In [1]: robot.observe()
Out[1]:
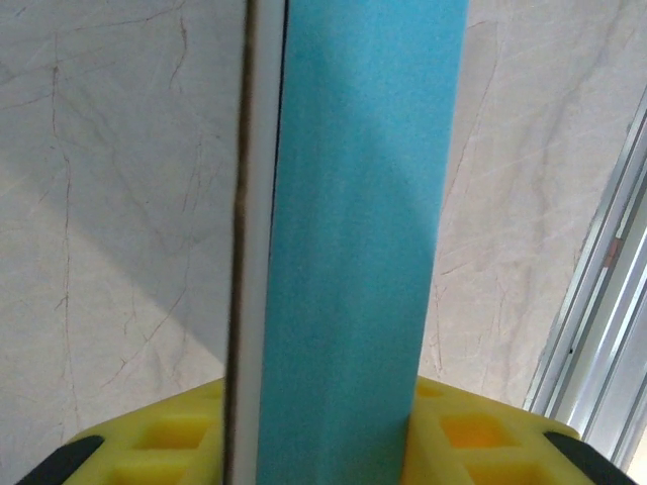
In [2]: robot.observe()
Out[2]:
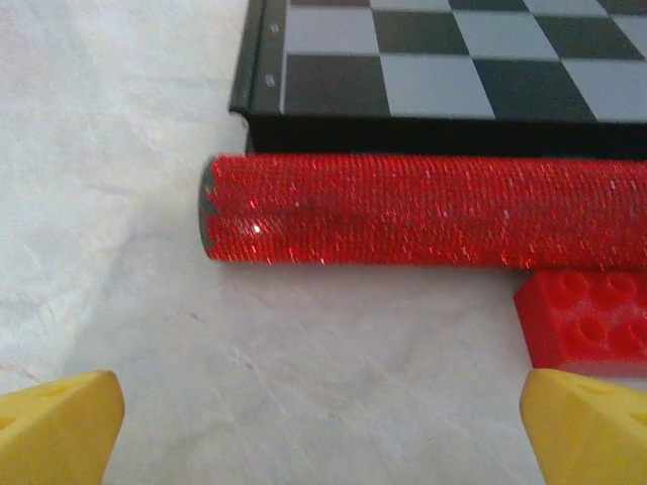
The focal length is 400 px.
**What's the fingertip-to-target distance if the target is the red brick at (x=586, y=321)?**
0.090 meters

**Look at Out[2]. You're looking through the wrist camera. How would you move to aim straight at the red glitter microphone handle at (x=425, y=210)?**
right by 0.034 meters, up by 0.026 meters

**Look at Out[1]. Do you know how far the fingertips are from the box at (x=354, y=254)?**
0.048 meters

